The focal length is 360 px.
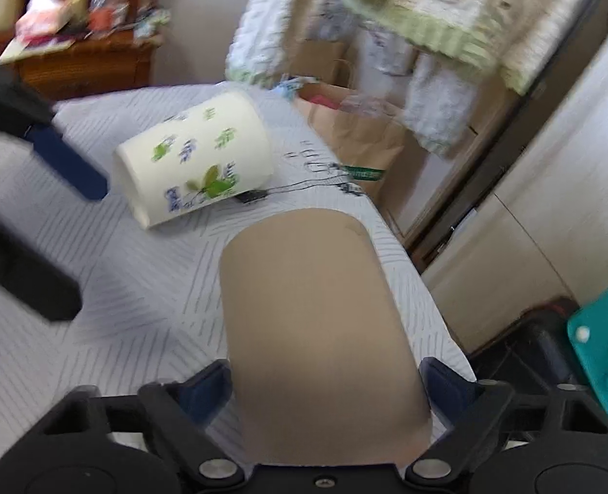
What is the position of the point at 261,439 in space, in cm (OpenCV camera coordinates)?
(-1.5, 6.4, 10.8)

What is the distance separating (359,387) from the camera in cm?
10.8

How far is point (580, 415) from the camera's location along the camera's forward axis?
6.4cm

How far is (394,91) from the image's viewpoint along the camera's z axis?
3.720 ft

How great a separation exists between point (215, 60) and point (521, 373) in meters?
1.385

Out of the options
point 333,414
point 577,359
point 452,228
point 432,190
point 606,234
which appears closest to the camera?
point 333,414

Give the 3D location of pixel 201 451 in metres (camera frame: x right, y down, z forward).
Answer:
(-0.020, 0.038, 0.059)

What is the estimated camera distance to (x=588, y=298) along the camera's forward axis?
586 millimetres

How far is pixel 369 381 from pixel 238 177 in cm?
14.7

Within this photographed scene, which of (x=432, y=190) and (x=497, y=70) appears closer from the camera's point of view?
(x=497, y=70)

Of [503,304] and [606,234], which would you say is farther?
[503,304]

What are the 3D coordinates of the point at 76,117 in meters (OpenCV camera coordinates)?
(-0.202, -0.120, 0.261)

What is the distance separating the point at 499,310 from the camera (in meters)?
0.799

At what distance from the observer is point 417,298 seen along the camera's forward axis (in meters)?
0.246

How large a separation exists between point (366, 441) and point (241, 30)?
87.6 cm

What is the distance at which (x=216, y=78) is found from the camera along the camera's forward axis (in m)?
1.299

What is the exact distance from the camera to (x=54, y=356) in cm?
15.1

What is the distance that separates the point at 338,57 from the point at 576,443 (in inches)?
55.02

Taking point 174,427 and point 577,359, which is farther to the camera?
point 577,359

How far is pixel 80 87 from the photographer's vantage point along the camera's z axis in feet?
2.437

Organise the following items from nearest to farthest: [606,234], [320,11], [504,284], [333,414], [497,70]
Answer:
[333,414] → [606,234] → [497,70] → [320,11] → [504,284]

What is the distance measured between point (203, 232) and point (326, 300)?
13.1 centimetres

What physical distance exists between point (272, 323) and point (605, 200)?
0.735 m
